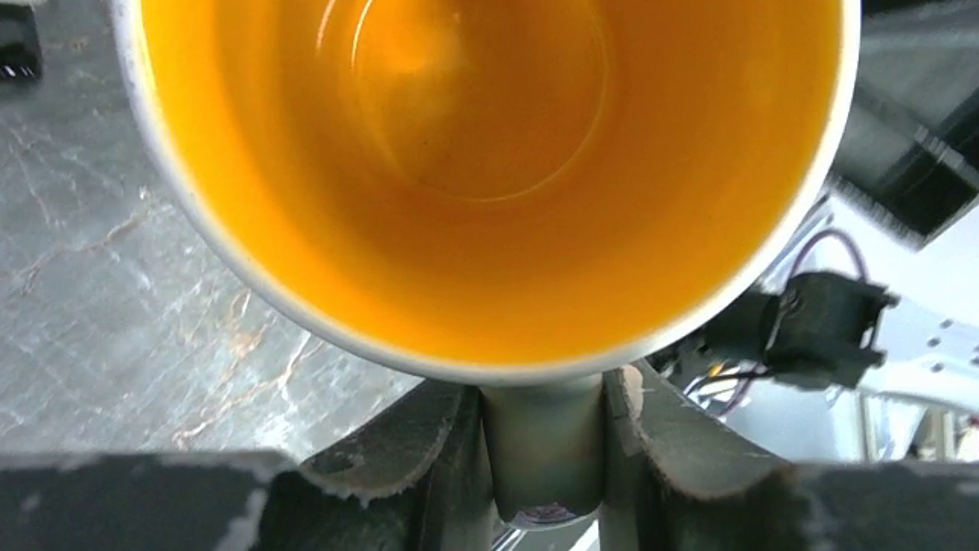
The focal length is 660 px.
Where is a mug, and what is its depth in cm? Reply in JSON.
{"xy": [492, 82], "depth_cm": 15.3}
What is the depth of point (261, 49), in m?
0.10
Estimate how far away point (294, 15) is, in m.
0.10
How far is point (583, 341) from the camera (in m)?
0.08
